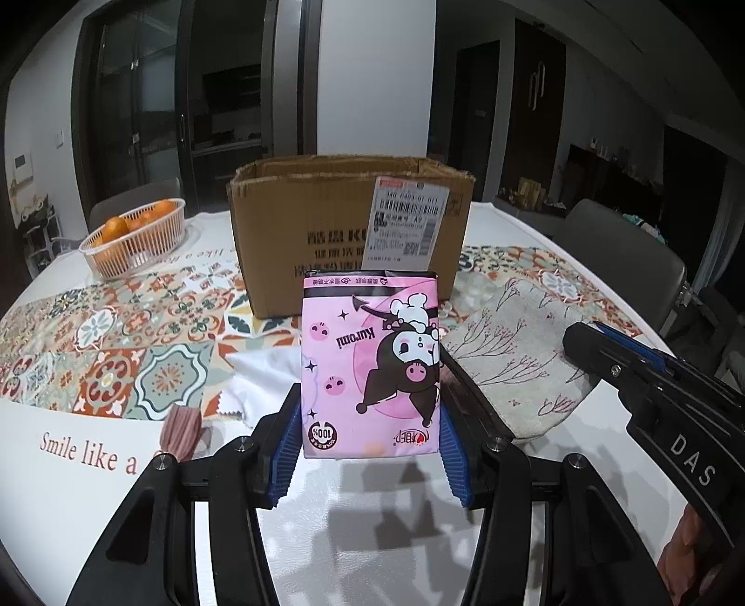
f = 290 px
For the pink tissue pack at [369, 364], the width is 1.9 inches.
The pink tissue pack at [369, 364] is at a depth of 3.8 inches.
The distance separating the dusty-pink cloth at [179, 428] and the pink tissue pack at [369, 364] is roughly 6.0 inches.
